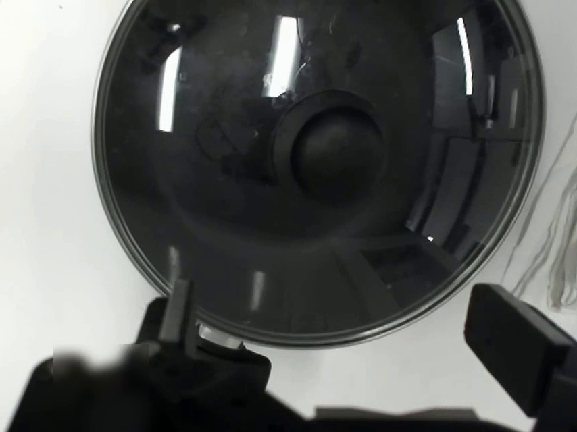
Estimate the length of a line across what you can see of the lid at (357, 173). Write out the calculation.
Physical size ≈ 23.6 cm
Endpoints: (96, 173), (532, 173)
Apparent size = 532 - 96 = 436 px
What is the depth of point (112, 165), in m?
0.29
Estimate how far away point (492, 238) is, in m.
0.27
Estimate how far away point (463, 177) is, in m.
0.31
